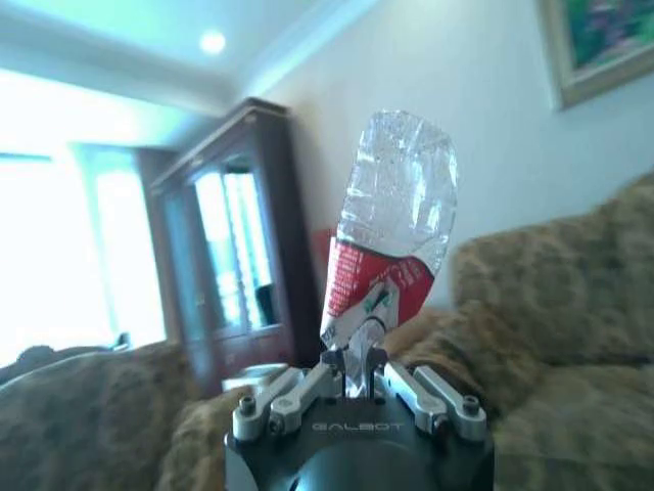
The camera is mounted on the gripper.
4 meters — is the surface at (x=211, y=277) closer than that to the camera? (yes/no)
Yes.
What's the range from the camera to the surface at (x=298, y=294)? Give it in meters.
2.51
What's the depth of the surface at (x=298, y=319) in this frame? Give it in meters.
2.46
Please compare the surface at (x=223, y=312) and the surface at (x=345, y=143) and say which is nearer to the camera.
surface at (x=345, y=143)
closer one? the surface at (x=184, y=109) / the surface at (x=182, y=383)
surface at (x=182, y=383)
